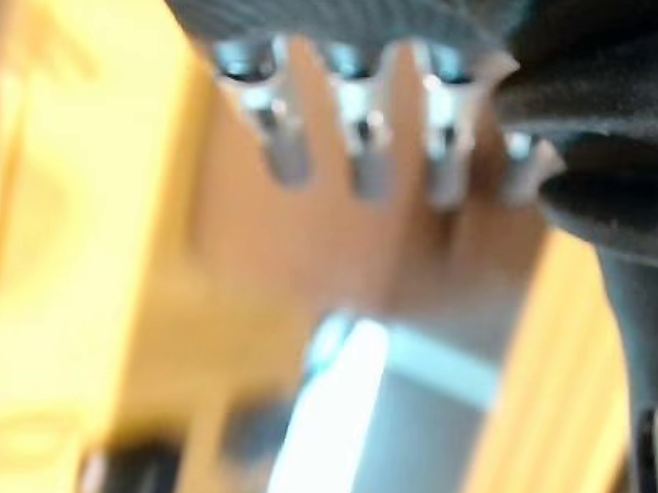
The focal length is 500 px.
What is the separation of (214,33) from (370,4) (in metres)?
0.033

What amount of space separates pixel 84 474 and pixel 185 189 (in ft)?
1.164

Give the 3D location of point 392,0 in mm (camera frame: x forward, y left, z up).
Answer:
(93, -12, 44)

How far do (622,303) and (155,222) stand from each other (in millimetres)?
557

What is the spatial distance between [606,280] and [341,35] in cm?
6.9

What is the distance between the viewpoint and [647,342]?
0.066 m

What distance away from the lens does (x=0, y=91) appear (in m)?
0.425

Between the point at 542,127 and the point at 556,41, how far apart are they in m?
0.011

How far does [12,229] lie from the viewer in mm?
462

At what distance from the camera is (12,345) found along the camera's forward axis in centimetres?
49.2

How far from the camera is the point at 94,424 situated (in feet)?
1.939

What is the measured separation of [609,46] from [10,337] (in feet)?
1.805

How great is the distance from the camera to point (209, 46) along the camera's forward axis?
0.113m

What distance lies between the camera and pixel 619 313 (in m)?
0.071

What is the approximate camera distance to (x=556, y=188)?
0.072 metres

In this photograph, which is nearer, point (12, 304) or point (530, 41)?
point (530, 41)

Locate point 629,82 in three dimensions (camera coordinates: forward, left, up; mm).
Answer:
(54, -34, 18)

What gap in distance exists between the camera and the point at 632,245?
0.190 ft

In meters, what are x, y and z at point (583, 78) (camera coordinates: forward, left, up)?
(0.060, -0.031, 0.020)
